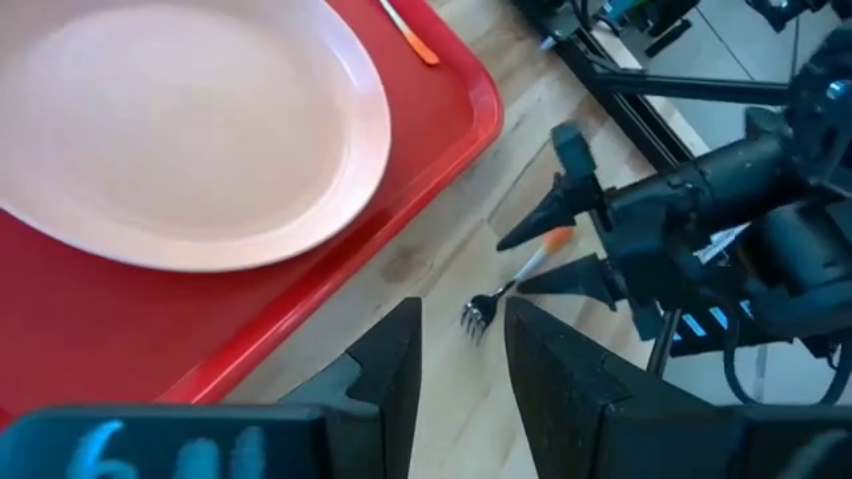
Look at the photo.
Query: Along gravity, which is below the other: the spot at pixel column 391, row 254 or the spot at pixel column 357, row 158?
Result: spot at pixel column 391, row 254
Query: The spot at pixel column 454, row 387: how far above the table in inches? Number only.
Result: 0.0
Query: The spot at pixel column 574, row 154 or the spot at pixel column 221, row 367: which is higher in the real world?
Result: spot at pixel column 574, row 154
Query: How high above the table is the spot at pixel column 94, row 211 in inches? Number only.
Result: 0.6
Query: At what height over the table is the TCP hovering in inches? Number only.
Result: 7.6
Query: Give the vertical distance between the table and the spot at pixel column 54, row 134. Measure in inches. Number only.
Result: 0.6
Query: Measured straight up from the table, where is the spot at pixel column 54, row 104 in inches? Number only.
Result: 0.6
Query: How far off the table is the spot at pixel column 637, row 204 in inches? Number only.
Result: 4.5
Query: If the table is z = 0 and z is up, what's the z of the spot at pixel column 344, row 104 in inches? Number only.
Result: 0.6
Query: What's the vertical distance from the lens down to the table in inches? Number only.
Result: 11.2
